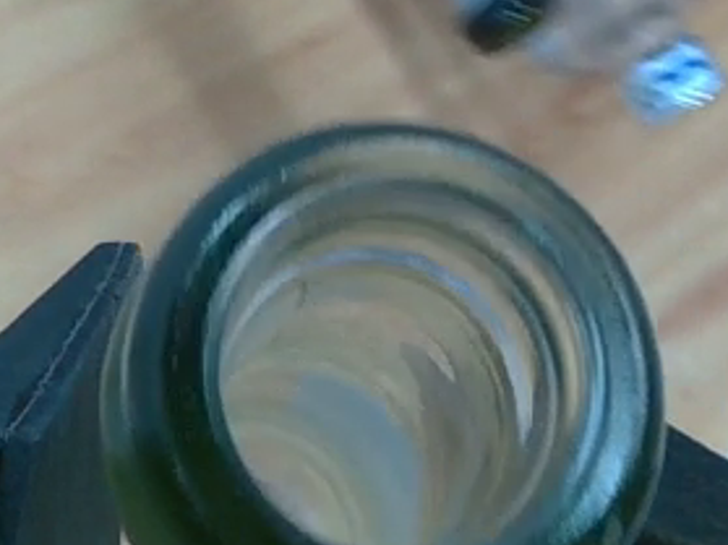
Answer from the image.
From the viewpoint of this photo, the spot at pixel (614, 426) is 72 mm away.
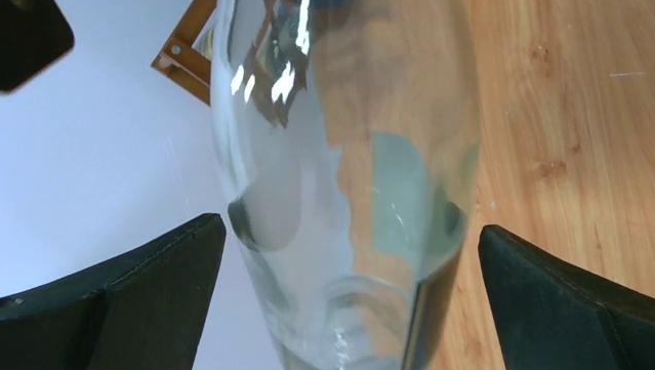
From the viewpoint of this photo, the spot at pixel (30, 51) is 139 mm away.
